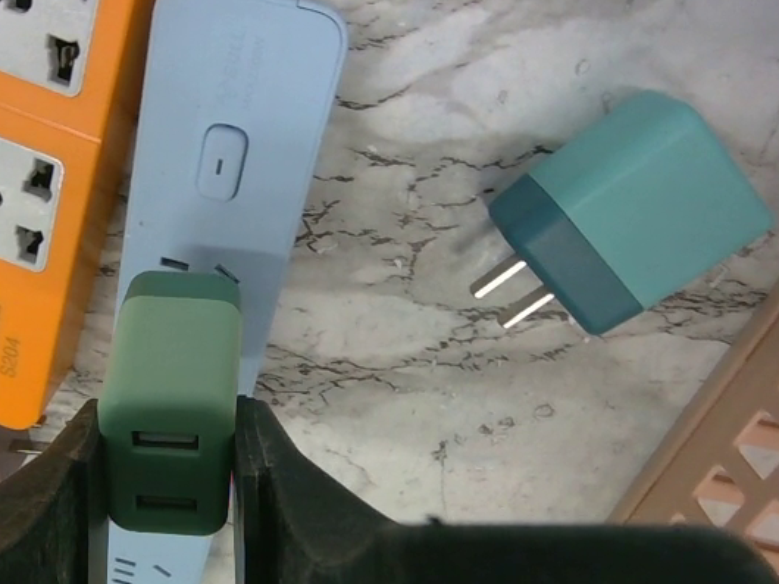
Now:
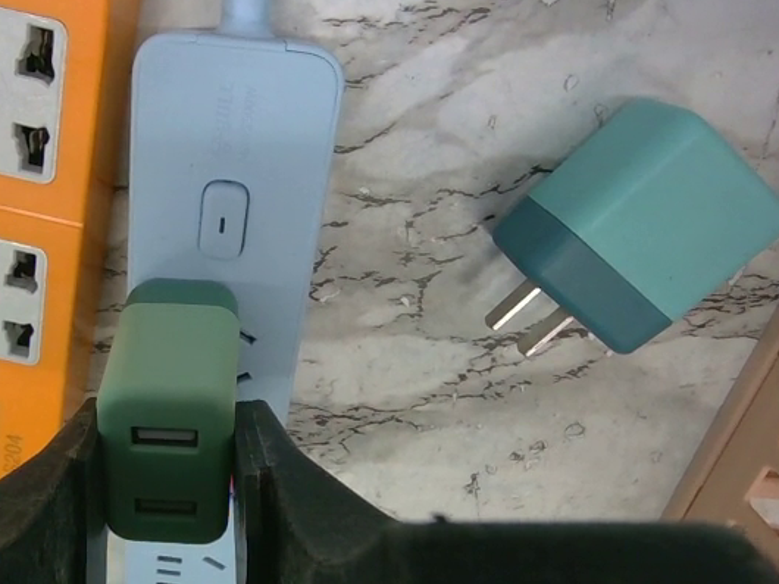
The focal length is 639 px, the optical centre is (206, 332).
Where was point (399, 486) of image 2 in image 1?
[370, 444]
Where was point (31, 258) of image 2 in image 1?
[49, 168]
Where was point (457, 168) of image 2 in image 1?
[464, 138]
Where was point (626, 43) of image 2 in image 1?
[641, 34]
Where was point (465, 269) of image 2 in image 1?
[459, 239]
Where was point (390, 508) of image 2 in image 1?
[363, 468]
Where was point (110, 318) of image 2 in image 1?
[117, 244]
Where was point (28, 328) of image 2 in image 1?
[39, 236]
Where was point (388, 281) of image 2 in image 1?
[384, 241]
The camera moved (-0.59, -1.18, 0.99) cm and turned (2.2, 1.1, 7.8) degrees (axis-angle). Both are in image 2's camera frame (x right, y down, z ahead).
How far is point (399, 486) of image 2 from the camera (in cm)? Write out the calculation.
Same point in image 1: (370, 444)
Lens distortion: small
Corrected for the turn = (370, 444) rotated by (-2.2, -1.1, -7.8) degrees = (373, 446)
Parallax in y = 446 - 486 = -40 px
Pixels from centre = 446 - 332 = 114 px
Depth = (focal length * move down - pixels from centre * move ahead) / parallax = (639 * (-1.18) - 114 * 0.99) / (-40) = (-754.02 - 112.86) / (-40) = -866.88 / (-40) = 21.7 cm
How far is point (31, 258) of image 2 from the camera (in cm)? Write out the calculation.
Same point in image 1: (49, 168)
Lens distortion: small
Corrected for the turn = (49, 168) rotated by (-2.2, -1.1, -7.8) degrees = (18, 217)
Parallax in y = 217 - 258 = -41 px
Pixels from centre = 217 - 332 = -115 px
Depth = (focal length * move down - pixels from centre * move ahead) / parallax = (639 * (-1.18) - (-115) * 0.99) / (-41) = (-754.02 - (-113.85)) / (-41) = -640.17 / (-41) = 15.6 cm
